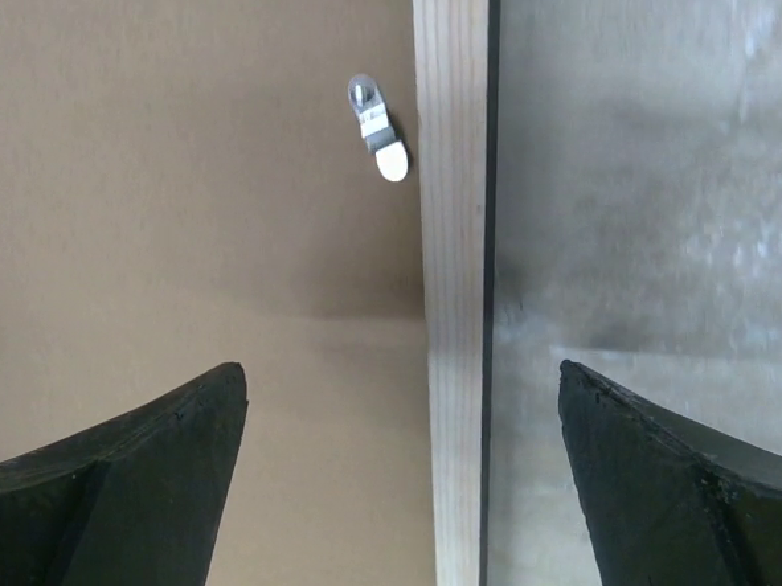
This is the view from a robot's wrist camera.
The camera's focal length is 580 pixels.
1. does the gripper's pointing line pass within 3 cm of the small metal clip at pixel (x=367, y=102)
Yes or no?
no
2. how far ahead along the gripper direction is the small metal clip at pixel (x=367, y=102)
about 4.6 cm
